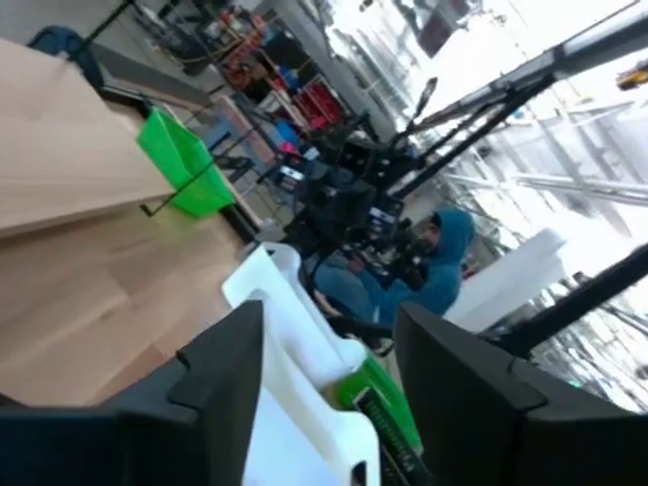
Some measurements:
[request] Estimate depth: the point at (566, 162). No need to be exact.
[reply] 143 inches
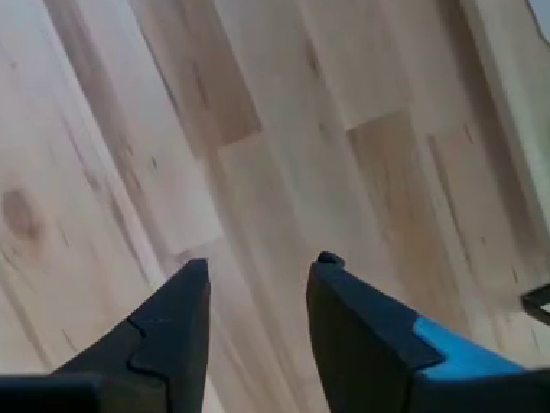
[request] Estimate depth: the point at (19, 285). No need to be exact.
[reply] 10 inches
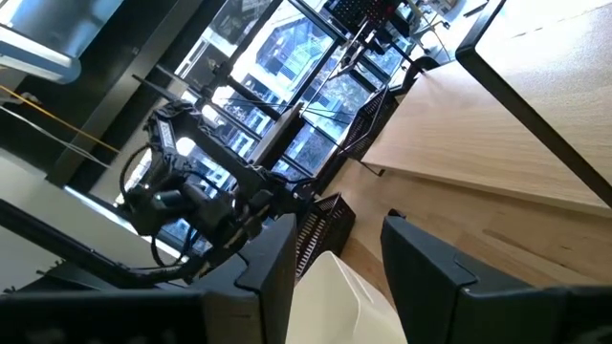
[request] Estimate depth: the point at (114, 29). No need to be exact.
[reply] 109 inches
